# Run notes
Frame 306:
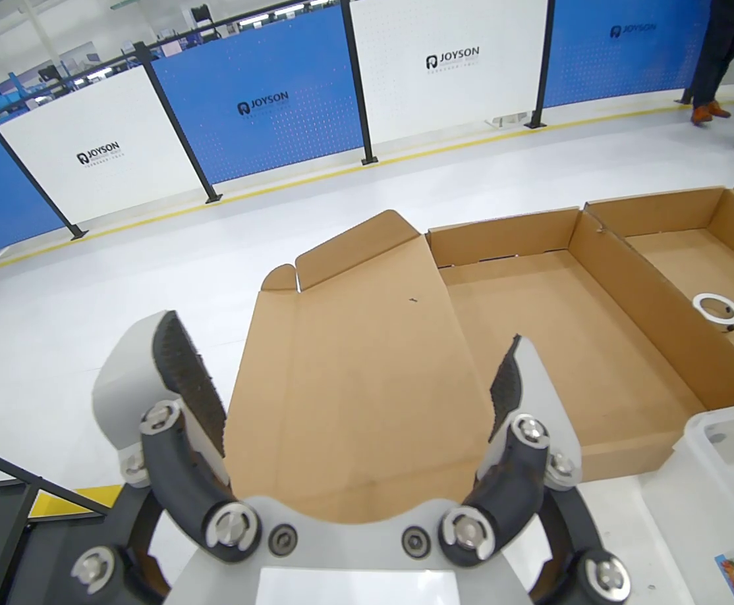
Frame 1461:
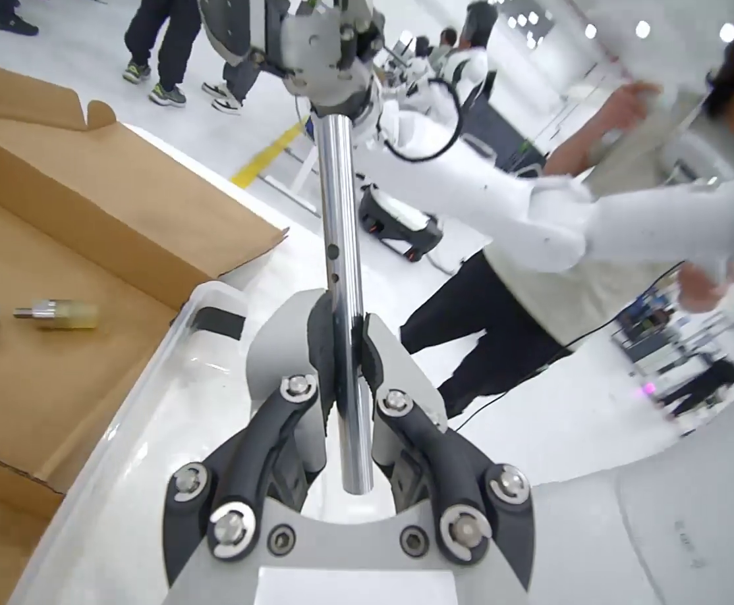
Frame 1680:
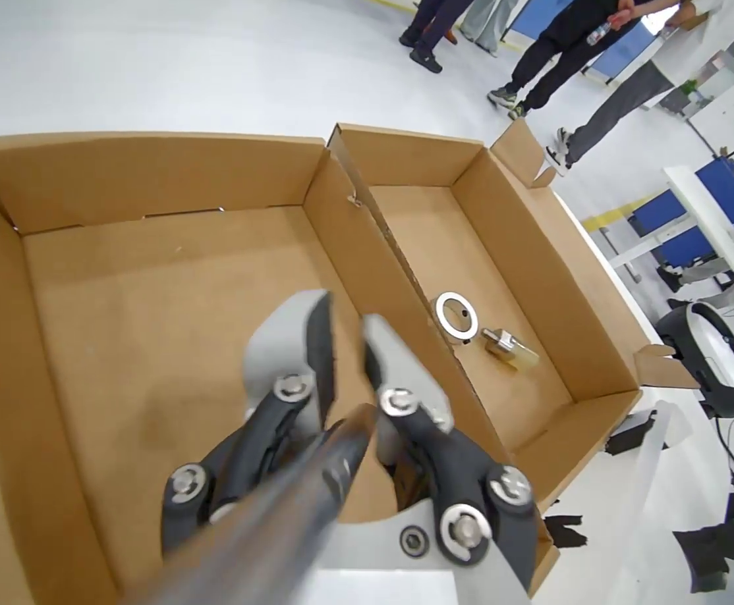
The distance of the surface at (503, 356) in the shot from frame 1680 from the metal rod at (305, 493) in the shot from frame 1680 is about 0.30 m.
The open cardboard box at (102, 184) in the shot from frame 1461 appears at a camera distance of 0.33 m.
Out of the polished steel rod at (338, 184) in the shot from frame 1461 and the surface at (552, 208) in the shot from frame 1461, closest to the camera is the polished steel rod at (338, 184) in the shot from frame 1461.
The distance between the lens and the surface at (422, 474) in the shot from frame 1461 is 0.07 m.
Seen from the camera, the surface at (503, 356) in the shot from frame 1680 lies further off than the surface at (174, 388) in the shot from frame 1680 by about 0.14 m.
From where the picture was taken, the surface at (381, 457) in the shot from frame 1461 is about 0.09 m away.
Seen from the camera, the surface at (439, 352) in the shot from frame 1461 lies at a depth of 1.94 m.
